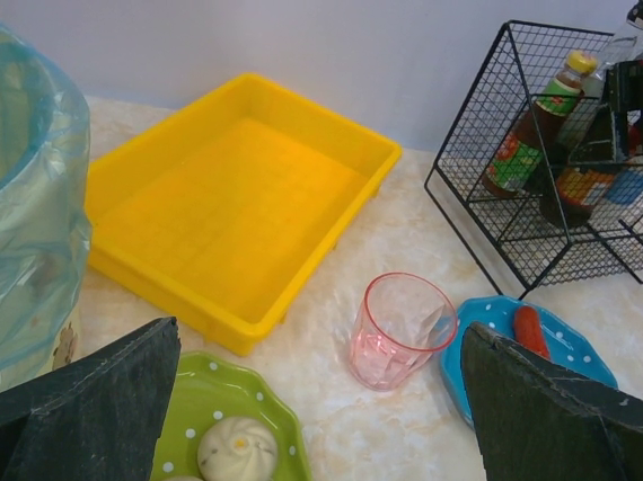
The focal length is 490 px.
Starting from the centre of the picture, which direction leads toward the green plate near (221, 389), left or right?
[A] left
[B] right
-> [A]
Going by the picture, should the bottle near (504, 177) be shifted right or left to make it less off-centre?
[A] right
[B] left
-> [B]
